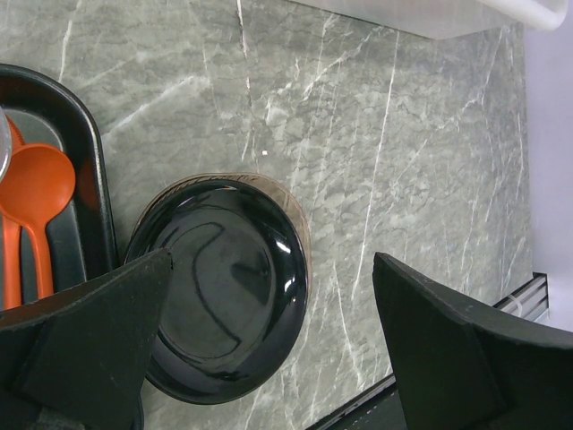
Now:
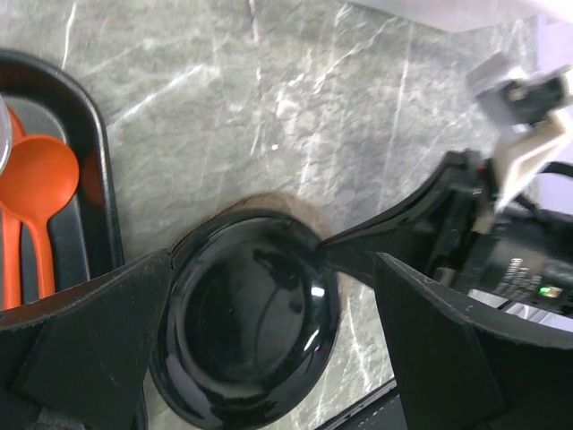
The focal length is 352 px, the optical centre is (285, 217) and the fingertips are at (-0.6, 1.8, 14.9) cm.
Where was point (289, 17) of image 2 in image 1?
[277, 28]
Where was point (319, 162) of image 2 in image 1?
[308, 167]
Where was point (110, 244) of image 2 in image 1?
[106, 246]
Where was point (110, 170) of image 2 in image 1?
[105, 176]
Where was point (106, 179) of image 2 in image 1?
[101, 185]
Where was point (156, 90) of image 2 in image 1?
[148, 101]
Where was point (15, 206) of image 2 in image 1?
[15, 211]
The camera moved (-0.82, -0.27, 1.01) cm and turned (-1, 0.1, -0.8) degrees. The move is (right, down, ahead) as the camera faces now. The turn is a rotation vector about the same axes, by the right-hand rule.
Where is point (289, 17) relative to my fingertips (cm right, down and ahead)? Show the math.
Match in image 1: (277, 28)
Lens distortion: small
With the camera's turn undone = (277, 28) rotated by (1, -0.1, 0.8) degrees = (279, 20)
Disparity in x = 279 - 289 = -10 px
Pixels from centre = 279 - 285 = -6 px
Depth = (focal length * move right - pixels from centre * move ahead) / disparity = (352 * (-0.82) - (-6) * 1.01) / (-10) = (-288.64 - (-6.06)) / (-10) = -282.58 / (-10) = 28.3 cm
Right of the camera = (x - centre x) * depth / focal length = (289 - 285) * 28.3 / 352 = 0.3 cm
Down from the camera = (y - centre y) * depth / focal length = (17 - 217) * 28.3 / 352 = -16.1 cm
From the fingertips = (right, down, depth) - fingertips = (0.3, -16.1, 28.3) - (-0.6, 1.8, 14.9) = (0.9, -17.9, 13.4) cm
If I closed now, would that point be between the fingertips? no
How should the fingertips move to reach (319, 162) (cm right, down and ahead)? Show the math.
Match in image 1: (308, 167)
Lens distortion: small, but there's too little parallax to triangulate reliably
Estimated depth ≈ 30.9 cm
Right of the camera = (x - centre x) * depth / focal length = (319 - 285) * 30.9 / 352 = 3.0 cm
Down from the camera = (y - centre y) * depth / focal length = (162 - 217) * 30.9 / 352 = -4.8 cm
From the fingertips = (right, down, depth) - fingertips = (3.0, -4.8, 30.9) - (-0.6, 1.8, 14.9) = (3.6, -6.6, 16.0) cm
If I closed now, would that point be between the fingertips? no
